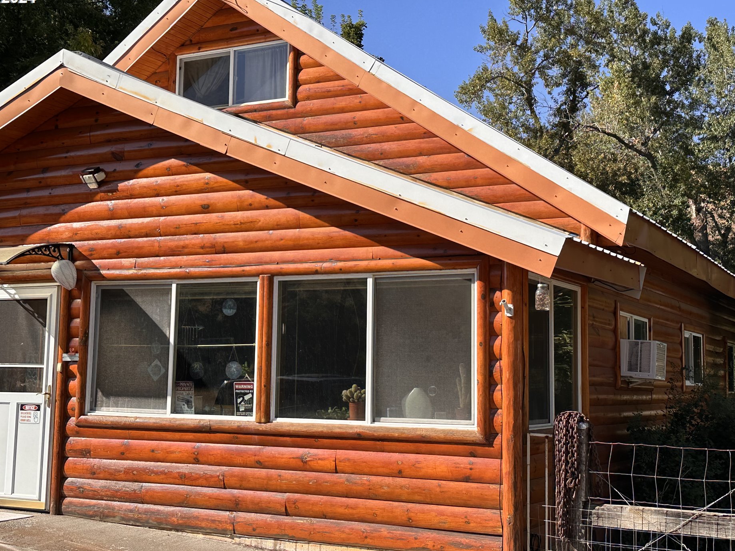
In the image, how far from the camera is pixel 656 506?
7809 mm

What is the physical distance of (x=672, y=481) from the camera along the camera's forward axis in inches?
335

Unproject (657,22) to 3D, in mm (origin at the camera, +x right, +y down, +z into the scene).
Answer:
(9385, -8172, 25936)

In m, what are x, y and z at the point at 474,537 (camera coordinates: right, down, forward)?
(0.90, 2.20, 6.74)

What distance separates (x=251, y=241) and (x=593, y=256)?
3326mm

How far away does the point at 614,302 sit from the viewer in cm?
929

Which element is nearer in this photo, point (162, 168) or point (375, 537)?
point (375, 537)

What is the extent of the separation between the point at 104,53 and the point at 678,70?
58.1 ft

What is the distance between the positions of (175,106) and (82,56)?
1.44 meters

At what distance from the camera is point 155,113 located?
8.22m

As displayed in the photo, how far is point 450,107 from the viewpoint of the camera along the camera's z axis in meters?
8.71

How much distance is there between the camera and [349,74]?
9333mm

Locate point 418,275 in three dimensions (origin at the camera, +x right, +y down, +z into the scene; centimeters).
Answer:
(47, 0, 734)

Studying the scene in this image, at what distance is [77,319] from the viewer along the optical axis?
346 inches

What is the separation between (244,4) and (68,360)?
4830 millimetres

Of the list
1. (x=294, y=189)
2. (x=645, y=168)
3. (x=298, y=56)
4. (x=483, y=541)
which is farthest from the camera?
(x=645, y=168)

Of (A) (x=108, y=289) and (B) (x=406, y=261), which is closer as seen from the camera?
(B) (x=406, y=261)

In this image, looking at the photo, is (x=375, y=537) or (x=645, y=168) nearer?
(x=375, y=537)

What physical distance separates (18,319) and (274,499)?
3.86 m

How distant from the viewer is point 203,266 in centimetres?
823

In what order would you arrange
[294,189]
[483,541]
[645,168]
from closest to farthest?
[483,541], [294,189], [645,168]

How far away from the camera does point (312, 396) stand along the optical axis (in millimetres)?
7655

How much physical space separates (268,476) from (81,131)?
450 centimetres
